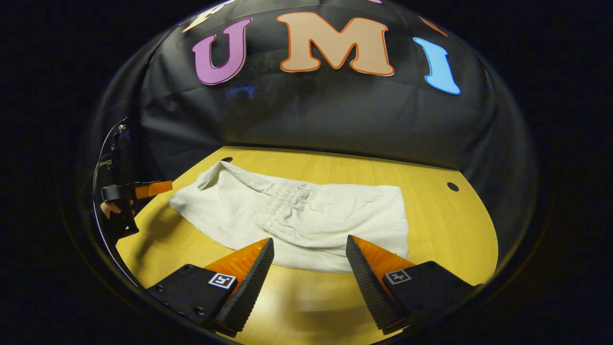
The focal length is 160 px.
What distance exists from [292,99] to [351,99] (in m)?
0.187

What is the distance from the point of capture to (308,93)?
415 mm

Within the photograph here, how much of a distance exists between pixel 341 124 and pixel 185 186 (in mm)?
597

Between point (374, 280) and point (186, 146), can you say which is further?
point (186, 146)

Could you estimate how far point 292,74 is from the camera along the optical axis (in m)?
0.374

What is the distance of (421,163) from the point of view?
0.480 m

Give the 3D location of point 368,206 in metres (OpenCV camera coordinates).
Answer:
(0.127, 0.070, 0.296)

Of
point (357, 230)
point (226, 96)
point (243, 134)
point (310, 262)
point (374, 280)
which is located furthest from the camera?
point (243, 134)

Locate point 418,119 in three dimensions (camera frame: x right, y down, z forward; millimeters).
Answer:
(372, -217, 379)

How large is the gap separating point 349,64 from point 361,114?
0.191m

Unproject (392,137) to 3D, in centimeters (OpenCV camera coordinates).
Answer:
(28.7, -15.0, 44.6)

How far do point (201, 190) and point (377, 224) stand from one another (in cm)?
48.6

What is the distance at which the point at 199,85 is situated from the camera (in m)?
0.405

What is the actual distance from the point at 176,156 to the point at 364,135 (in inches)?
36.42

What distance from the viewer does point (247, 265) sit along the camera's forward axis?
9.1cm

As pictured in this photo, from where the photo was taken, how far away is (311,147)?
0.549 m

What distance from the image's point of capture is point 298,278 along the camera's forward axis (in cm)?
19.7

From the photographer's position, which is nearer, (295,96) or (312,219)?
(312,219)

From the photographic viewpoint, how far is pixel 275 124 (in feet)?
1.666

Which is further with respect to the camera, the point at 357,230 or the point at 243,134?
the point at 243,134

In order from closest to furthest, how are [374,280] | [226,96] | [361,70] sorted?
[374,280] < [361,70] < [226,96]

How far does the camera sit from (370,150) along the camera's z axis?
0.501m

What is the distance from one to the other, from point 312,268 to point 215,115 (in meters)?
0.669
